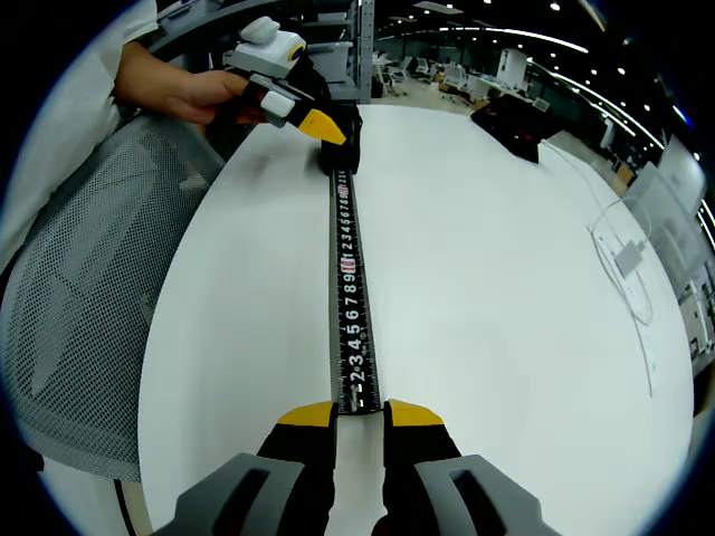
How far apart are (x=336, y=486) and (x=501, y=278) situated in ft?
0.673

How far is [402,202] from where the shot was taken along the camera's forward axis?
23.1cm

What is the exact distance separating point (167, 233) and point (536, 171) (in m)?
0.607

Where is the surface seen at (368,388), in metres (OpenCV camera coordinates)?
(0.004, 0.059, 0.127)

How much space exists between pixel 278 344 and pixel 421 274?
0.120m

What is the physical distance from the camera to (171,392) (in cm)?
12.2

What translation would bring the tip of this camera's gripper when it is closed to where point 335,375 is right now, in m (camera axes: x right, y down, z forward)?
(-0.019, -0.007, 0.009)

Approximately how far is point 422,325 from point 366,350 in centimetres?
4.5

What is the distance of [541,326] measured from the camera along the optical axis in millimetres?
160

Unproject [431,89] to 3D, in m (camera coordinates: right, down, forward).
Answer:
(1.304, -3.581, 3.096)

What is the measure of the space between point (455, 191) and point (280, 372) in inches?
10.18

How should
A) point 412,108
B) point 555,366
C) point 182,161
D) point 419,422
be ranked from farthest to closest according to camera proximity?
point 412,108
point 182,161
point 555,366
point 419,422

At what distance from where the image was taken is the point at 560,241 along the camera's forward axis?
0.219 metres

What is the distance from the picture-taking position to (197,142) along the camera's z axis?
0.246 m

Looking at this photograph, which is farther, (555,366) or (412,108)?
(412,108)

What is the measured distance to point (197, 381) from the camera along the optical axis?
13.0cm

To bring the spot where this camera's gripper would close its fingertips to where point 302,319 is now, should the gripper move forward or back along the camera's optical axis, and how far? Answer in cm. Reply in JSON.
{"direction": "forward", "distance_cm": 3.5}

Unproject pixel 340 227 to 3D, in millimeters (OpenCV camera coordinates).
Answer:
(-18, -50, 200)

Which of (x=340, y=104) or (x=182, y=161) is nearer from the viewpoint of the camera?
(x=340, y=104)

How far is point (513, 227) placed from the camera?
0.223 m

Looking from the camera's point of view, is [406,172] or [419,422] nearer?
[419,422]

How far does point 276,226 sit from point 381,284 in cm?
11.5

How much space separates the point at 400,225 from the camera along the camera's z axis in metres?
0.213

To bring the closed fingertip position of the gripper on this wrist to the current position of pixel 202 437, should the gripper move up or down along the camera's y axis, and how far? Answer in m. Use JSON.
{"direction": "down", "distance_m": 0.043}

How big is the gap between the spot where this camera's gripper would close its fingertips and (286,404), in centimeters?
5.3

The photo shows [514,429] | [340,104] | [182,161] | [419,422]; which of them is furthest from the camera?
[182,161]

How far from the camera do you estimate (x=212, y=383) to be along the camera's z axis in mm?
131
